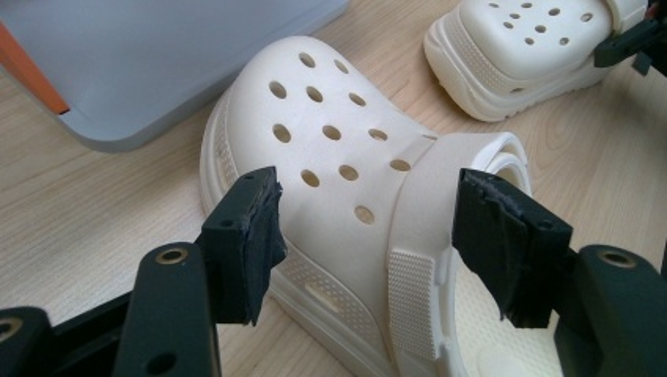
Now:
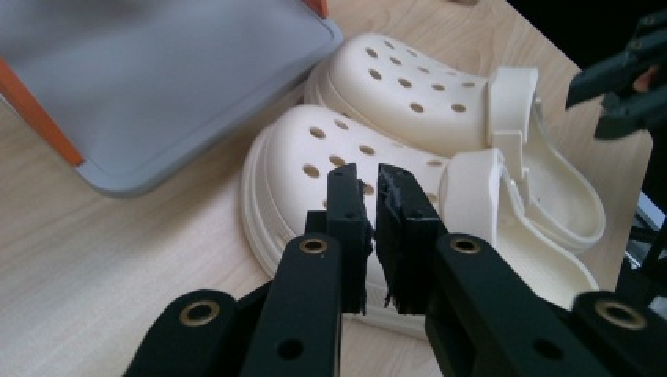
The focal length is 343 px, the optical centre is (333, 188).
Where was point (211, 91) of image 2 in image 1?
[209, 44]
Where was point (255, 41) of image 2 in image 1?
out of view
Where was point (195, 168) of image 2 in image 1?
[193, 124]
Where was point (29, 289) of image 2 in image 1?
[8, 246]
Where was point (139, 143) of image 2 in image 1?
[131, 94]
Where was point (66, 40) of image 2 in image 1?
out of view
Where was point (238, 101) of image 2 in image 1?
[239, 54]
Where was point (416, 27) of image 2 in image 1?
out of view
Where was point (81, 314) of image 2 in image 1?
[67, 274]
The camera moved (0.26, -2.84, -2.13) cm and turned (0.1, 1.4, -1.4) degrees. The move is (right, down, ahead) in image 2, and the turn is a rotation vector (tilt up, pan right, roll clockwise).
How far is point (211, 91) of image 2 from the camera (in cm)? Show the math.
Match in image 1: (209, 44)
Lens distortion: small
With the camera's turn undone = (209, 44) rotated by (-0.1, -1.4, 1.4) degrees = (203, 40)
Shift in y = 40 − 91 = -51 px
Pixels from centre = 40 − 188 = -148 px
Depth = (focal length × move down − pixels from centre × move ahead) ÷ shift = (343 × (-2.84) − (-148) × (-2.13)) ÷ (-51) = (-974.12 − 315.24) ÷ (-51) = -1289.36 ÷ (-51) = 25.3 cm
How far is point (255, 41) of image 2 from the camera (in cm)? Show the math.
Match in image 1: out of view, so can't triangulate
Estimated depth ≈ 28.1 cm
